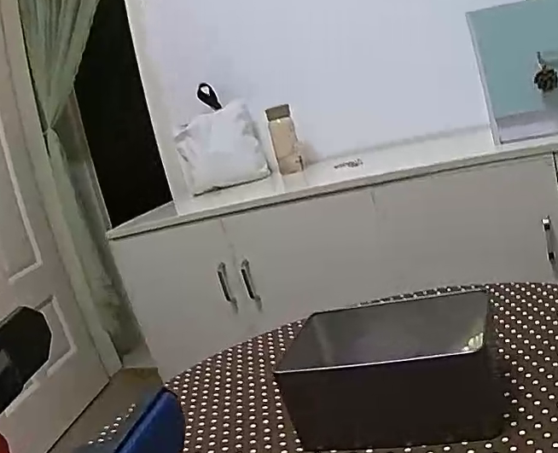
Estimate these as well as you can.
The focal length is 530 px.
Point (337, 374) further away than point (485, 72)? no
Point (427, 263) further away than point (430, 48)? no
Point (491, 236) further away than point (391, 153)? no
